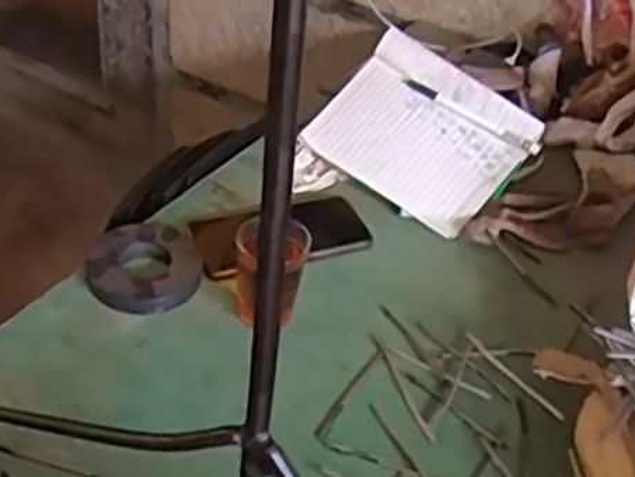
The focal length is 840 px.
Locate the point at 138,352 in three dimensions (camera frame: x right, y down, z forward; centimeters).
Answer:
(-14.1, 9.0, 66.7)

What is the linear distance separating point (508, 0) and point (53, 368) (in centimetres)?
78.5

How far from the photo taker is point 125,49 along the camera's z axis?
1.58 m

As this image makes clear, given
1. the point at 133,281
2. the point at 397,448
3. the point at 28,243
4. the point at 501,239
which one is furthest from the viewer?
the point at 28,243

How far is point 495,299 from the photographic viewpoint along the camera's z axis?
0.76 meters

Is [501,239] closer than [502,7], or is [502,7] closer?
[501,239]

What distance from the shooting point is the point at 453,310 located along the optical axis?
0.74 meters

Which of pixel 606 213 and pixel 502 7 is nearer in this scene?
pixel 606 213

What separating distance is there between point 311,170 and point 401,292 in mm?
187

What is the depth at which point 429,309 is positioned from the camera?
2.406 feet

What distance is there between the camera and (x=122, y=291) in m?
0.70

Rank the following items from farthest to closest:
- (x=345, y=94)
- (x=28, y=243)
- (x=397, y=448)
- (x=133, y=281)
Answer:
1. (x=28, y=243)
2. (x=345, y=94)
3. (x=133, y=281)
4. (x=397, y=448)

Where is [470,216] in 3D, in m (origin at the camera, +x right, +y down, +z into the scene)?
(0.152, -0.022, 0.835)

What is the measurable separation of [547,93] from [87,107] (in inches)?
41.12

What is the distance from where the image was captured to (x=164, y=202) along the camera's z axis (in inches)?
32.31

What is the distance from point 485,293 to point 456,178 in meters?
0.15

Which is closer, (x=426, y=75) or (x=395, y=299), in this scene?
(x=395, y=299)

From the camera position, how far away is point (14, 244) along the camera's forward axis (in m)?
1.67

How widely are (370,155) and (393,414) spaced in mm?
321

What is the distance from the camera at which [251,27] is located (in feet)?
4.62

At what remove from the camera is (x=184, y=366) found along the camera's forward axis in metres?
0.66

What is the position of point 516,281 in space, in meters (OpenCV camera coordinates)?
(0.186, 0.040, 0.784)

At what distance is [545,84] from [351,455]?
1.905 ft
